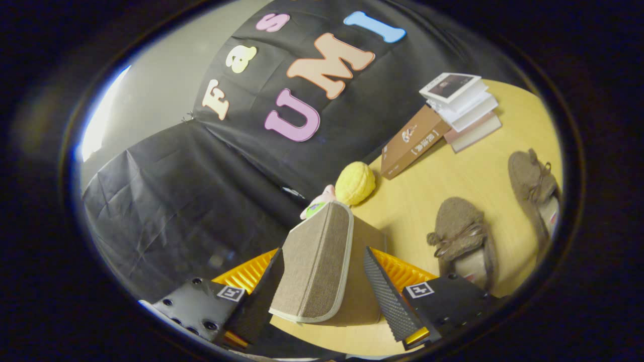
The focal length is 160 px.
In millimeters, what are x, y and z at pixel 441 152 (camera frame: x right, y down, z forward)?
(309, -108, 355)

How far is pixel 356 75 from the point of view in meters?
0.60

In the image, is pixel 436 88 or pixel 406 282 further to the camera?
pixel 436 88

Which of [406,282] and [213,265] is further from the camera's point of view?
[213,265]

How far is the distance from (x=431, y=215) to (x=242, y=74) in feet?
3.96

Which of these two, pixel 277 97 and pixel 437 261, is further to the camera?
pixel 277 97

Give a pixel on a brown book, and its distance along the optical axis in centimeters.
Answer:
(412, 141), 41.7 centimeters

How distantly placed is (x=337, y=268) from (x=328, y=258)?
0.02m

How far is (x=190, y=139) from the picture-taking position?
0.87 metres

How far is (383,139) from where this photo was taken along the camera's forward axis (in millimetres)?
810

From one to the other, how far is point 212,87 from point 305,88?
77.6 centimetres

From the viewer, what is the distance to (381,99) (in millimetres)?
661

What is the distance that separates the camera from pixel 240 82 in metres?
0.72

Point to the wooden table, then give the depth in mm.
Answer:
(417, 196), 363 mm

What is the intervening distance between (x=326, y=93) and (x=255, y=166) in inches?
29.09

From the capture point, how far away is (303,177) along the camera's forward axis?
114.7 centimetres

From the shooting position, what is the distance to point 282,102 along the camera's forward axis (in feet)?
2.61

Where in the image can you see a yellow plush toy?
(355,182)

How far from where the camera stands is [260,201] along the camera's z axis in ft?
3.15

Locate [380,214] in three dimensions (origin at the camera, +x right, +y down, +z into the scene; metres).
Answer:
(0.153, 0.089, 0.451)
